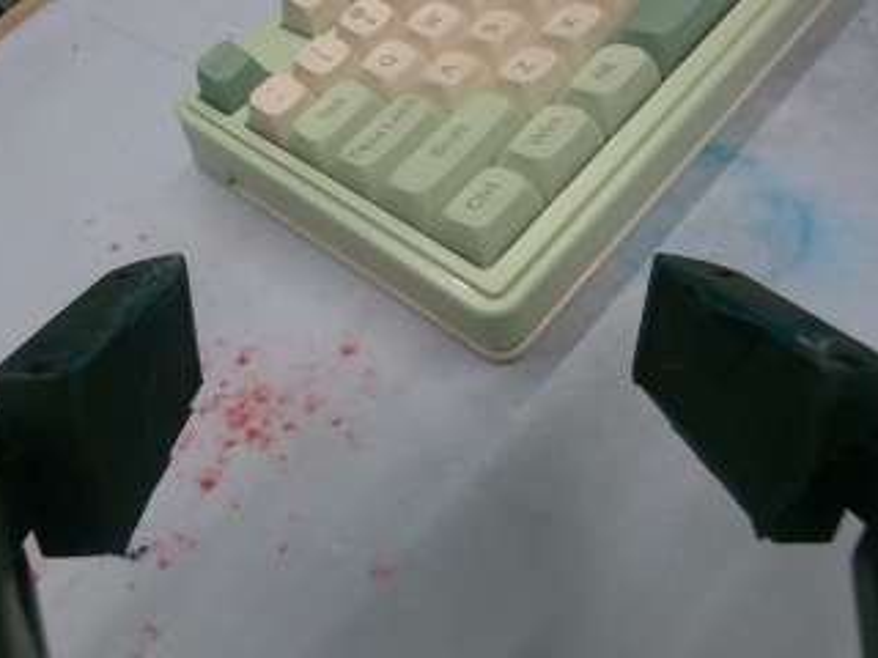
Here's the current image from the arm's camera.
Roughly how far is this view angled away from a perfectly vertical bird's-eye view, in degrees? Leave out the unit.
33
